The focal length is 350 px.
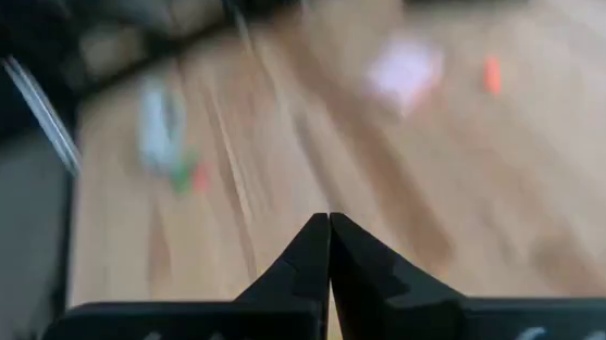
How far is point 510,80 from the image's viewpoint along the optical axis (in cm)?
36.6

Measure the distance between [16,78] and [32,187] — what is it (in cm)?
15.7

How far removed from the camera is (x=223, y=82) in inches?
19.76

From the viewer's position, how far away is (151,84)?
55.0 cm

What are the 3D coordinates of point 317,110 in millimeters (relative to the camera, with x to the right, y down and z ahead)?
(17, -72, 424)

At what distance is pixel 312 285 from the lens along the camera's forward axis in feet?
0.206

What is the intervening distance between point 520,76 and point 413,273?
1.241ft

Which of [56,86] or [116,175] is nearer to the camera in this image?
[116,175]

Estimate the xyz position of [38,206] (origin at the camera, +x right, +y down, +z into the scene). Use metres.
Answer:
(-0.367, 0.051, 0.482)

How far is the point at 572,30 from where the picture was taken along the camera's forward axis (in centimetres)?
37.4

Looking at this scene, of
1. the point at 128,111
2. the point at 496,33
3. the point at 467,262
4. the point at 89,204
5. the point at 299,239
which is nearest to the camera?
the point at 299,239

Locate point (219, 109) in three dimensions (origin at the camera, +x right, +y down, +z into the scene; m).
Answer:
(-0.113, -0.082, 0.476)

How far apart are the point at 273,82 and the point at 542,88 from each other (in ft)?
1.000

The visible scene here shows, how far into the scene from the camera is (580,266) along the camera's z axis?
0.269 m

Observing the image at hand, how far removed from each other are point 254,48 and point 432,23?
24.7 cm

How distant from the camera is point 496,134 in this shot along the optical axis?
0.341 meters

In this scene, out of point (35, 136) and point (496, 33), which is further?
point (35, 136)

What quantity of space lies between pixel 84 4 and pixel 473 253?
0.556 m

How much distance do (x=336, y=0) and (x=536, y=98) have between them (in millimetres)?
308

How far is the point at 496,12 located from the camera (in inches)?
16.44

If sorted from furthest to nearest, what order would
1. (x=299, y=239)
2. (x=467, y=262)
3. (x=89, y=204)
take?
(x=89, y=204) → (x=467, y=262) → (x=299, y=239)

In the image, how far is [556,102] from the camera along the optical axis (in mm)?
340

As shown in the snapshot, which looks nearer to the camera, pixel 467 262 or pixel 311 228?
pixel 311 228
